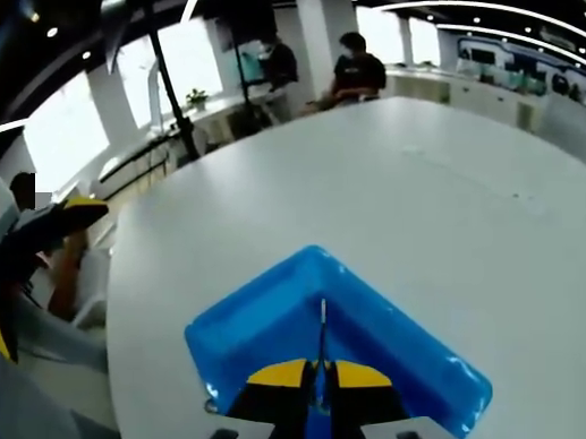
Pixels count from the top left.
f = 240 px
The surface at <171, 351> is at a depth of 19.0 centimeters.
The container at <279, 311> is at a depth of 19.0 centimeters.
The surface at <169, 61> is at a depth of 290.4 centimeters.
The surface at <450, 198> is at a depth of 28.2 centimeters.
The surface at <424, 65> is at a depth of 388.3 centimeters.
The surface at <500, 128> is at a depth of 50.9 centimeters.
